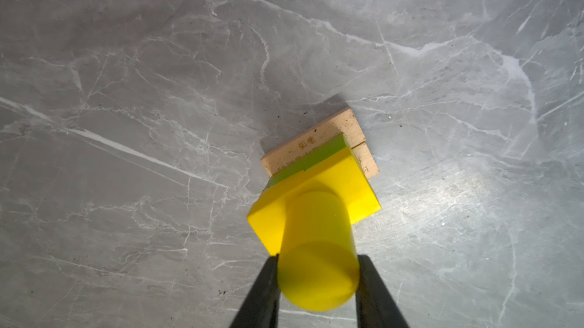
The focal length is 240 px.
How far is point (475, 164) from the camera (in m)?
0.186
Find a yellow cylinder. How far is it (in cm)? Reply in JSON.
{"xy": [318, 269], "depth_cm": 8.2}
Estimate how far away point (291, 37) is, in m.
0.171
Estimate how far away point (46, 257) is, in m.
0.219
